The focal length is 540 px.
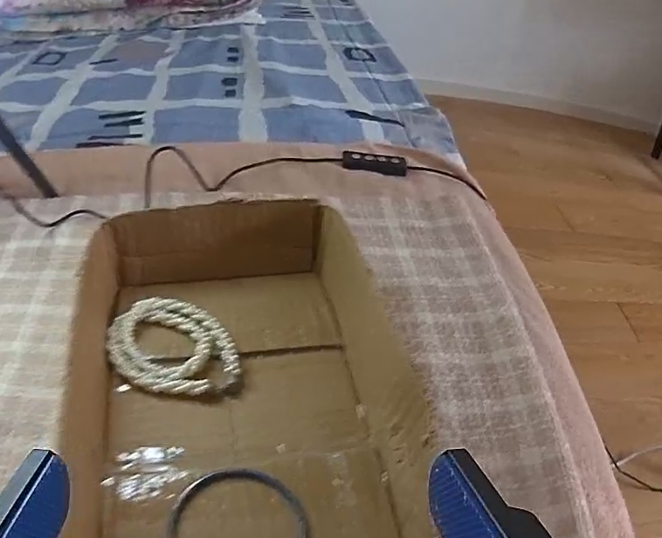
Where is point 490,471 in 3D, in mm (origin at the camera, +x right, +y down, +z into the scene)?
(97, 115, 291)

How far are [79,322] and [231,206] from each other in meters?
0.14

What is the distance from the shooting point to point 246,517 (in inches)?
9.89

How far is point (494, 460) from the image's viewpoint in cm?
29.7

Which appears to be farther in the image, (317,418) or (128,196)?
(128,196)

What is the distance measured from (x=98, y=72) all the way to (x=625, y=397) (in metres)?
1.02

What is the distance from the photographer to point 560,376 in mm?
380

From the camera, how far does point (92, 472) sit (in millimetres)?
241

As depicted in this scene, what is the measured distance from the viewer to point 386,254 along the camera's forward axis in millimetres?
445

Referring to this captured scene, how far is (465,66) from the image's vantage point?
163.1 centimetres

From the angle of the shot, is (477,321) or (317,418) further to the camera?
(477,321)

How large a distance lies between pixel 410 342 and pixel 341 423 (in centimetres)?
8.5

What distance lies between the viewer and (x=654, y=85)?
165.6cm

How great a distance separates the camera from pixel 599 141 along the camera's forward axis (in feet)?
5.26

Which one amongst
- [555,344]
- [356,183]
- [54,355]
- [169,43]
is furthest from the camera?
[169,43]

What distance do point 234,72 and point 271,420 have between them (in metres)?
0.66

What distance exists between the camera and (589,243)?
1.11 metres

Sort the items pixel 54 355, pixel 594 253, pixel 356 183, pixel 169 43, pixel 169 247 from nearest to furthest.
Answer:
pixel 54 355
pixel 169 247
pixel 356 183
pixel 169 43
pixel 594 253

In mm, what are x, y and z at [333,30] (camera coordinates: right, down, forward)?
(18, -513, 1080)

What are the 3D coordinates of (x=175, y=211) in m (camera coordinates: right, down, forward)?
(-0.108, -0.041, 0.363)

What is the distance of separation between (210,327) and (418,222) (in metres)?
0.23

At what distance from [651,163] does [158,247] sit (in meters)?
1.71

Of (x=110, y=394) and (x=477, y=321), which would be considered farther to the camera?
(x=477, y=321)
